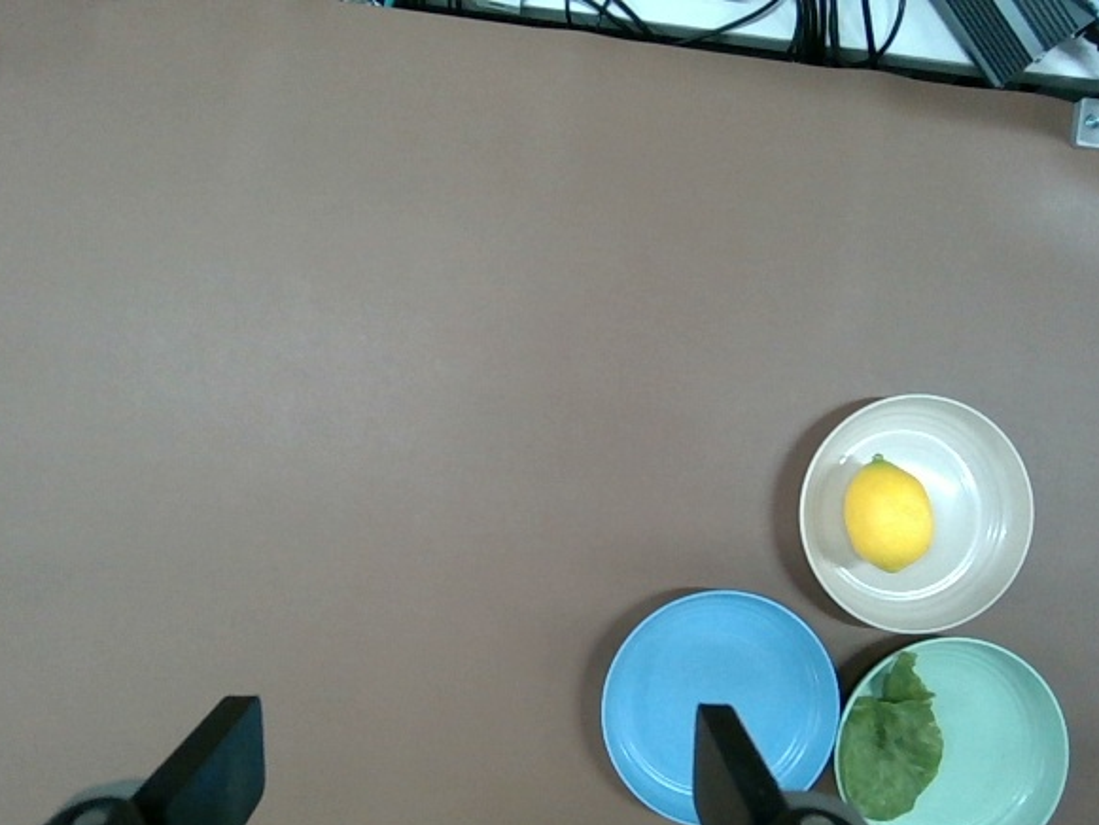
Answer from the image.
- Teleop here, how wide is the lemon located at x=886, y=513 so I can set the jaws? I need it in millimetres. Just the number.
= 72
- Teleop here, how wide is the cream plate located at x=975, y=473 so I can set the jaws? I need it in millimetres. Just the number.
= 199
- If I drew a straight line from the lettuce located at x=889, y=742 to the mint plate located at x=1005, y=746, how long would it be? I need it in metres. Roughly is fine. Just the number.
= 0.11
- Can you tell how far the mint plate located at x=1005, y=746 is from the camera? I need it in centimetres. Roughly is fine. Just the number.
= 62
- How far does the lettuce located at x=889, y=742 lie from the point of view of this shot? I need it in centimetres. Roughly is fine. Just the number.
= 61
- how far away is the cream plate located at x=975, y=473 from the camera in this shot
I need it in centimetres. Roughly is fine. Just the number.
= 62
